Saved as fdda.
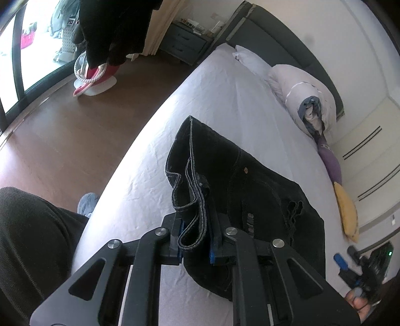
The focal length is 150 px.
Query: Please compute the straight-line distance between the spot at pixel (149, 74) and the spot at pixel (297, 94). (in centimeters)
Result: 129.0 cm
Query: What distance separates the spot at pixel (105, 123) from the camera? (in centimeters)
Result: 84.7 cm
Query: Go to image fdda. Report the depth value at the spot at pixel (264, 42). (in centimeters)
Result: 121.1 cm
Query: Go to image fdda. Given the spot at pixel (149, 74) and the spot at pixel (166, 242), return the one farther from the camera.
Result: the spot at pixel (149, 74)
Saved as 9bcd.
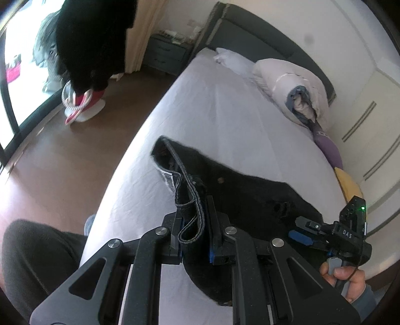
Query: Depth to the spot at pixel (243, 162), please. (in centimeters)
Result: 38.9 cm
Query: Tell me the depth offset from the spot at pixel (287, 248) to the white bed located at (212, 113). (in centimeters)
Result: 40.5 cm
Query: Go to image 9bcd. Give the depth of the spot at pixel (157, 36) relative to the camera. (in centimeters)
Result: 121.9 cm
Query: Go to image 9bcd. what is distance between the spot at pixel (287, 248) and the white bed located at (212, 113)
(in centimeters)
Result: 45.6 cm
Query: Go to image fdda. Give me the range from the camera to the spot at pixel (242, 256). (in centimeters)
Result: 6.1 cm
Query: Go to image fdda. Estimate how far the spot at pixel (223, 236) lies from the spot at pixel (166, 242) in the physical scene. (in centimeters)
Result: 3.1 cm
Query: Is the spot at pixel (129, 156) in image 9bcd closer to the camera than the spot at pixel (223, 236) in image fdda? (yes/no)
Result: no
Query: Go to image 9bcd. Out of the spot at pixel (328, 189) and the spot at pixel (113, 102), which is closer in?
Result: the spot at pixel (328, 189)
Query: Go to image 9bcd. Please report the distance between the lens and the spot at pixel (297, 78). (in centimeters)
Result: 72.8 cm
